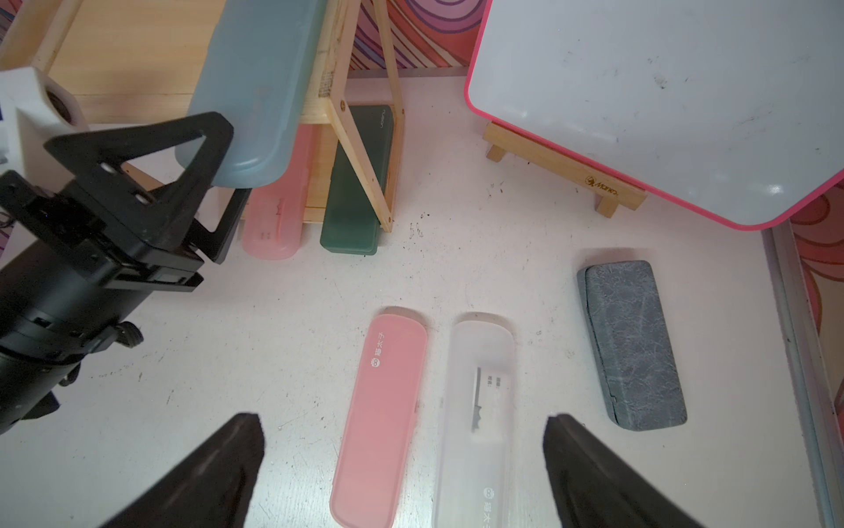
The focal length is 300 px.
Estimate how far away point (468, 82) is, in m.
0.37
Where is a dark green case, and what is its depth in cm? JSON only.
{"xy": [350, 224], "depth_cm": 37.1}
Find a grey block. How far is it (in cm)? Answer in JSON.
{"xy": [620, 295], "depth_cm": 32.3}
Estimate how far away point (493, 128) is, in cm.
36.7
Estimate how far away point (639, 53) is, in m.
0.28
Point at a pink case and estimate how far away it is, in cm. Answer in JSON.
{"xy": [382, 411], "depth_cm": 34.0}
